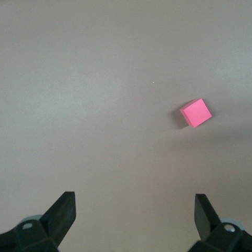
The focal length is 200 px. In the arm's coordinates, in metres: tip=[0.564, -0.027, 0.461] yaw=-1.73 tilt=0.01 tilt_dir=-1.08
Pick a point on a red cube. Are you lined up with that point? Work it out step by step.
Red cube: at (196, 113)
Spot straight below the gripper: (144, 136)
Error right in the image ≈ 0.147 m
Error up in the image ≈ 0.068 m
Image right, in the arm's axes = (cos(yaw), sin(yaw)) = (cos(-1.73), sin(-1.73)) = (-0.159, -0.987)
Image up, in the arm's axes = (-sin(yaw), cos(yaw)) = (0.987, -0.159)
Move = error right × image right + error up × image up = 0.147 × (-0.159, -0.987) + 0.068 × (0.987, -0.159) = (0.044, -0.156) m
Target = tip + move = (0.564, -0.027) + (0.044, -0.156) = (0.608, -0.183) m
Length of the move = √(0.044² + (-0.156)²) = 0.162 m
Lined up (within 0.02 m)? 0.162 ≥ 0.02, so no
